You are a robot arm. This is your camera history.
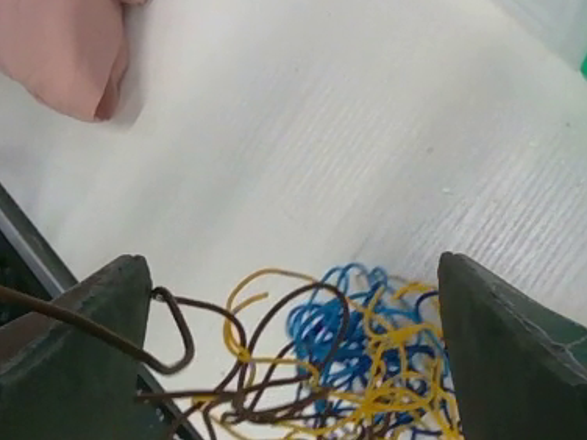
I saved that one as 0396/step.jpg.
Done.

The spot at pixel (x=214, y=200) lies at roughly 36.8 cm from the camera.
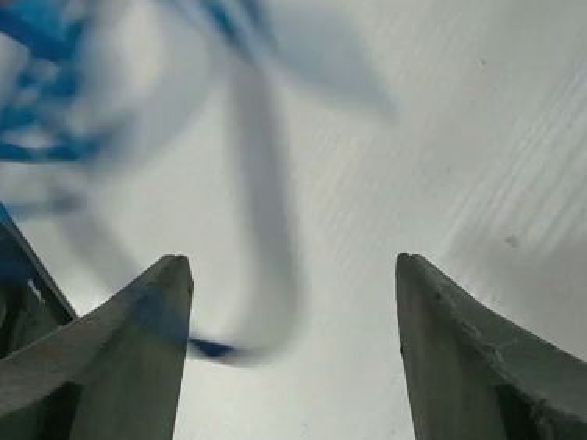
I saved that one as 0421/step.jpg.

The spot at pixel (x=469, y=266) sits 18.8 cm from the camera.
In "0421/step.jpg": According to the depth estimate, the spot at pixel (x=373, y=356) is 20.9 cm from the camera.
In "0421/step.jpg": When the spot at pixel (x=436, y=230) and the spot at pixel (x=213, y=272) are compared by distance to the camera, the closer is the spot at pixel (x=436, y=230).
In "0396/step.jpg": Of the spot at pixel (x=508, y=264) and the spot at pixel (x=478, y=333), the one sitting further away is the spot at pixel (x=508, y=264).
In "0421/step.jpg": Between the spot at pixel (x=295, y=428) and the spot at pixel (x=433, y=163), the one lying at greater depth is the spot at pixel (x=295, y=428).
